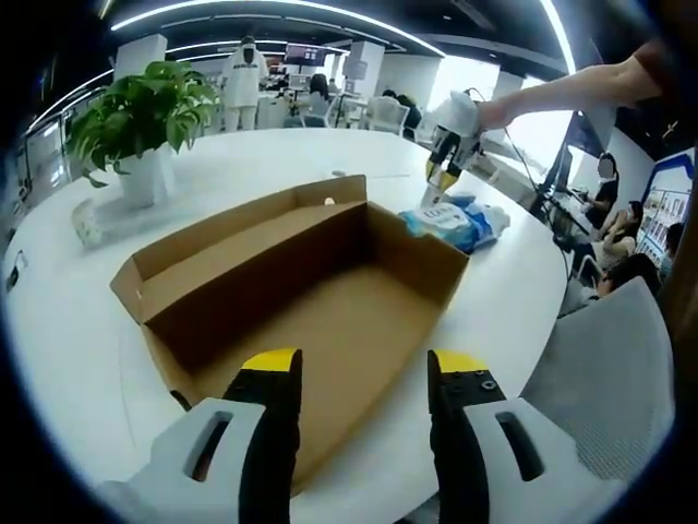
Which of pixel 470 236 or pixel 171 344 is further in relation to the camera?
pixel 470 236

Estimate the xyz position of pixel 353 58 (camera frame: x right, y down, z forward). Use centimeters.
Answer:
(-8.4, -329.4, 287.2)

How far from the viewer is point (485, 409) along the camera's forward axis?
0.05m

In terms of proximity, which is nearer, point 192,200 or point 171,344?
point 171,344

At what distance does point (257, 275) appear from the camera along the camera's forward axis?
0.20 meters

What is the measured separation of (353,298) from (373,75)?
714.7 cm

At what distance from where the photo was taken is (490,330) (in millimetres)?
284

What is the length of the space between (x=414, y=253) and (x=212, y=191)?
0.43 m

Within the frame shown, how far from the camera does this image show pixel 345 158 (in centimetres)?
69.1

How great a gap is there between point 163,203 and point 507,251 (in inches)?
30.83

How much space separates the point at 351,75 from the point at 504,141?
3314mm

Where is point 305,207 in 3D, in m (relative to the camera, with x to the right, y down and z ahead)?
(-0.087, -0.075, 0.367)

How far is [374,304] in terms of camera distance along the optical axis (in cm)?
28.5

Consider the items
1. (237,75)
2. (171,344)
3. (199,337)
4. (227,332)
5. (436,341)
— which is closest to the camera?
(171,344)

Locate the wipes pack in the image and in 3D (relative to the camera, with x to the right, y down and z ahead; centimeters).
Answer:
(456, 218), at (16.8, -6.0, 37.1)

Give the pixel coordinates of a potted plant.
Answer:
(142, 120)

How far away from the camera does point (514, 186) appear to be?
2.09 m

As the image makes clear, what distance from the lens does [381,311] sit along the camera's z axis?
277mm

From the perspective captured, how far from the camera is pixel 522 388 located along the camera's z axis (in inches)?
8.36
